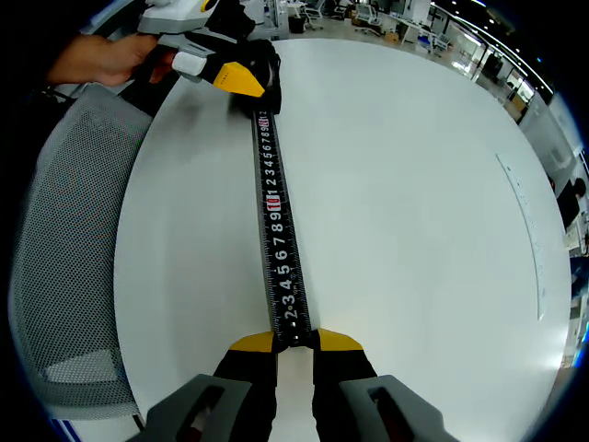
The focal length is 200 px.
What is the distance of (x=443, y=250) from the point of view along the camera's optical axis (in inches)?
5.24

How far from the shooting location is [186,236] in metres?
0.15

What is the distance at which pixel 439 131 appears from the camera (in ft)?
0.57

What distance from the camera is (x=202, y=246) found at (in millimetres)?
144

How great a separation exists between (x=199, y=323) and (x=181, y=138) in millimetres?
202

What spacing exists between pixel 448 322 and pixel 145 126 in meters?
0.48

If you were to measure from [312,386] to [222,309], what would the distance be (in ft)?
0.29

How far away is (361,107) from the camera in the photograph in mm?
182

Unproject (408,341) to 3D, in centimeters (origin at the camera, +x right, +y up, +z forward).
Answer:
(8.7, -8.3, 11.5)

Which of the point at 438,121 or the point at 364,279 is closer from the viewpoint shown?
the point at 364,279

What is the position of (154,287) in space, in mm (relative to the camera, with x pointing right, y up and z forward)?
(-126, -48, 136)

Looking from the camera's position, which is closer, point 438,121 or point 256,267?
point 256,267

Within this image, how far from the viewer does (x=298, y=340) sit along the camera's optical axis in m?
0.10

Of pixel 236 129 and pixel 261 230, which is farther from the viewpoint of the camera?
pixel 236 129

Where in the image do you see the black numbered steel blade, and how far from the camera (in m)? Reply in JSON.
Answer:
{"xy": [277, 222], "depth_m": 0.129}

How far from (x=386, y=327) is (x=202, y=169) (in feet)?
0.69

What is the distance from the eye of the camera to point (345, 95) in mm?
189

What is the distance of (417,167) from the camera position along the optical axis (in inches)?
6.17
